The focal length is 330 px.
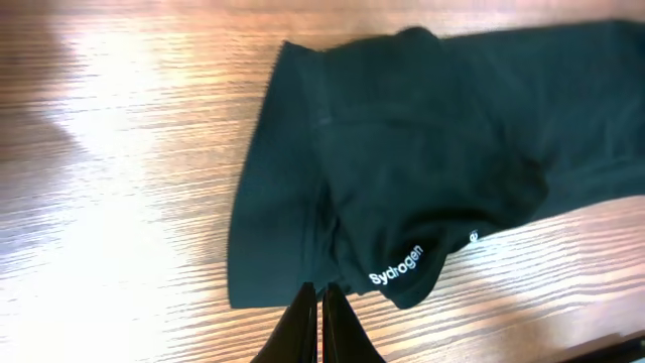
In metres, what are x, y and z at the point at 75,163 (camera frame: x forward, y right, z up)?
(0.202, -0.155, 0.012)

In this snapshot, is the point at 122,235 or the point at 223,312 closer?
the point at 122,235

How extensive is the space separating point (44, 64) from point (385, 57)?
0.662 ft

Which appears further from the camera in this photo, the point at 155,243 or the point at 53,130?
the point at 155,243

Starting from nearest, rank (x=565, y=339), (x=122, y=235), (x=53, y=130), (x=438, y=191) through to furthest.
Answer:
(x=53, y=130), (x=122, y=235), (x=438, y=191), (x=565, y=339)

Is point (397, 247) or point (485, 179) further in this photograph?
point (485, 179)

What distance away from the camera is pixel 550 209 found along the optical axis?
306 mm

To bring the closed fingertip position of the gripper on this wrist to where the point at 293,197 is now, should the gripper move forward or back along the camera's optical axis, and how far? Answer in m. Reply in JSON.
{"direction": "forward", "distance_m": 0.139}

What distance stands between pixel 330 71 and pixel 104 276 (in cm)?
20.8

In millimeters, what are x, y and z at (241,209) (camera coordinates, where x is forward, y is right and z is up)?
(231, -58, -19)

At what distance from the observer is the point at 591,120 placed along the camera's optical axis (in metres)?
0.299

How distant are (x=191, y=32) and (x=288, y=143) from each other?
0.298 ft

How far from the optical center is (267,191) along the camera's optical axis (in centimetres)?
23.2

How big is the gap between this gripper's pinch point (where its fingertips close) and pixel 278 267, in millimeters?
146

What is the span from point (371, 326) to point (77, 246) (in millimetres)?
246

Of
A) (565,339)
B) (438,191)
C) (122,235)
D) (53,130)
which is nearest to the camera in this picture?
(53,130)

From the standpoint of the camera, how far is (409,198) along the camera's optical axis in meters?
0.248

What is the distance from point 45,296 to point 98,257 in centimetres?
4.3

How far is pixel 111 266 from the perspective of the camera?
0.225m

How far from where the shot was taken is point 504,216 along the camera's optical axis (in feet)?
0.918

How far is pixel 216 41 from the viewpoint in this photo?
206 mm

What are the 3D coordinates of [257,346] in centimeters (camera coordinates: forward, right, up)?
(27.7, -5.6, -13.9)

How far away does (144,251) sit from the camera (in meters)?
0.229

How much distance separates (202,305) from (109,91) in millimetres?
164

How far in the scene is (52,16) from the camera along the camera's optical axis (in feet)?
0.591

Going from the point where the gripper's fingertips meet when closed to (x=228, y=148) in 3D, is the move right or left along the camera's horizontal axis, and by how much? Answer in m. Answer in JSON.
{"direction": "left", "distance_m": 0.064}

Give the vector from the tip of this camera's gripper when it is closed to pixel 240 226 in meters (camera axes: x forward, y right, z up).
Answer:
(0.136, -0.057, 0.003)
